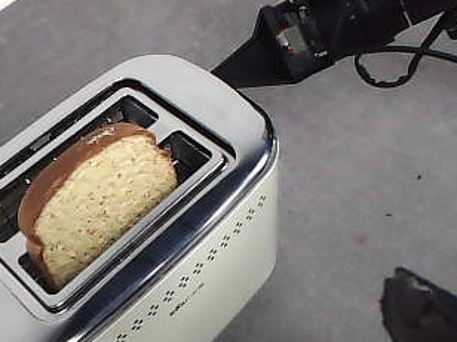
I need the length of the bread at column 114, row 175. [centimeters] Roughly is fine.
Maybe 10 cm.

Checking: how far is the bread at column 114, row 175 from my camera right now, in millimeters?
I'd say 414 mm.

